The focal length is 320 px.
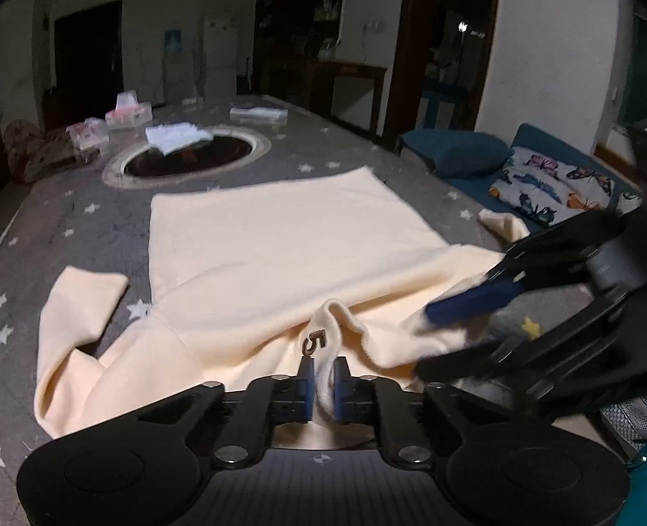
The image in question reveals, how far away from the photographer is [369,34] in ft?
7.221

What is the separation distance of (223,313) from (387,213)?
21.6cm

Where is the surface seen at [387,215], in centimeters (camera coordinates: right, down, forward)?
(7.0, -5.3, 33.8)

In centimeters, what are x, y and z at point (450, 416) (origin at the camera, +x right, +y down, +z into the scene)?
(3.4, 4.1, 7.3)

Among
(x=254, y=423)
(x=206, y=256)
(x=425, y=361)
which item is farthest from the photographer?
(x=206, y=256)

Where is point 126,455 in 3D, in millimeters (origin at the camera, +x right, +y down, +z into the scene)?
(-41, 39, 46)

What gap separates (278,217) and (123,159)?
40.7 cm

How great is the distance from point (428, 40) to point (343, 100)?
1.064m

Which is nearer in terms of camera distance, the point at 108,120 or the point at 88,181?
the point at 88,181

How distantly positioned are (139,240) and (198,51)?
465.0 centimetres

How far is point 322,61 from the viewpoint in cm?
195.2

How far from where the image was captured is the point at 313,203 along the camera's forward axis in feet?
1.138

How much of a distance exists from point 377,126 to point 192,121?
219.6 centimetres

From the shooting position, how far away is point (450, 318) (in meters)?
0.177

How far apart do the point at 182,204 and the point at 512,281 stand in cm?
32.3

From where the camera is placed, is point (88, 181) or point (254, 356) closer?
point (254, 356)

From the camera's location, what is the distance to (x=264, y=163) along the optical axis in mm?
457

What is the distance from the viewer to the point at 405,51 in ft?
6.604

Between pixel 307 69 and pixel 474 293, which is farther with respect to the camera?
pixel 307 69

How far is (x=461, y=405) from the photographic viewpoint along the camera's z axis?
0.273ft

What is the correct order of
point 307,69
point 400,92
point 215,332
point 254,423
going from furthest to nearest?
point 400,92, point 307,69, point 215,332, point 254,423

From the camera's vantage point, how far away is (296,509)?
4.0cm

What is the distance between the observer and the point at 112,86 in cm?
319.0
